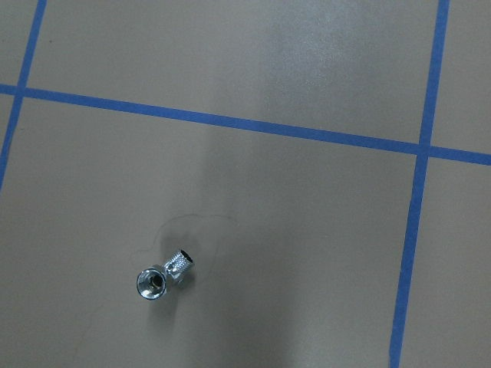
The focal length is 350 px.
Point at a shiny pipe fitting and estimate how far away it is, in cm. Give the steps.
Location: (152, 280)
Edge pixels: (138, 291), (191, 260)
Span in the image = sqrt((191 - 138)**2 + (291 - 260)**2) = 61 px
Physical span ~ 4.9 cm
Depth = focal length * physical span / span in the image = 350 * 4.9 / 61 = 28.1 cm
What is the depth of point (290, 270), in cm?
32.2
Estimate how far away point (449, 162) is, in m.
0.317
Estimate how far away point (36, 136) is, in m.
0.359
